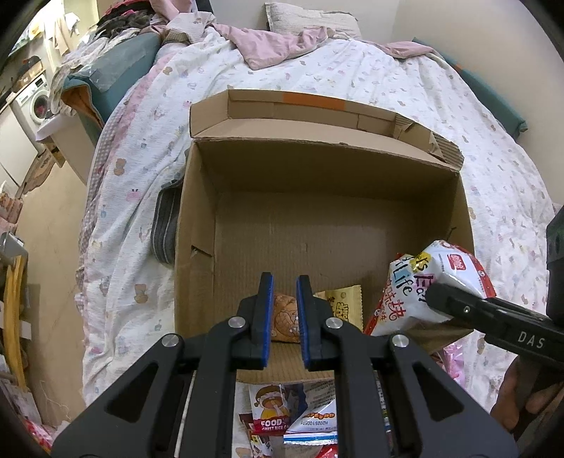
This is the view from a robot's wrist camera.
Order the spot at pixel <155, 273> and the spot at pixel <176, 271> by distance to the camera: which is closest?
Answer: the spot at pixel <176, 271>
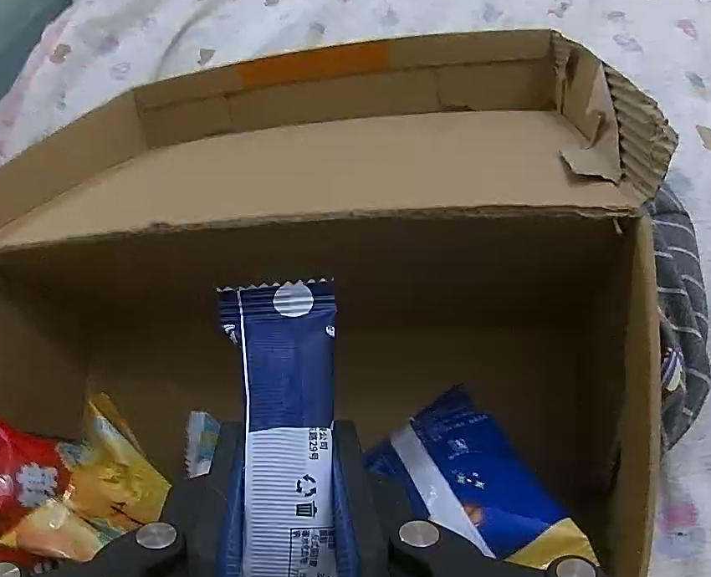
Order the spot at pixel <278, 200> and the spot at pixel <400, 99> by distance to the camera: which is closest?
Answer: the spot at pixel <278, 200>
